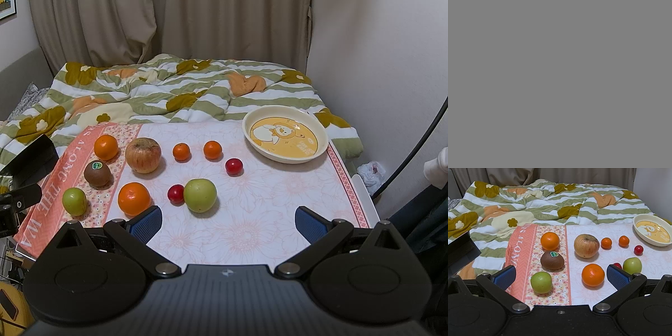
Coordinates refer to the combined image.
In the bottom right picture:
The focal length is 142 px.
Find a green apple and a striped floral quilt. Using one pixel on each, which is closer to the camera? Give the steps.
Green apple: at (541, 281), depth ≈ 29.9 cm
Striped floral quilt: at (542, 204), depth ≈ 102.8 cm
Compare the depths: 29.9 < 102.8
Answer: green apple
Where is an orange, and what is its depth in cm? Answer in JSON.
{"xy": [593, 274], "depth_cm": 31.6}
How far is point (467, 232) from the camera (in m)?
0.63
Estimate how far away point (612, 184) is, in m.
1.62
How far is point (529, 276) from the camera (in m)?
0.36
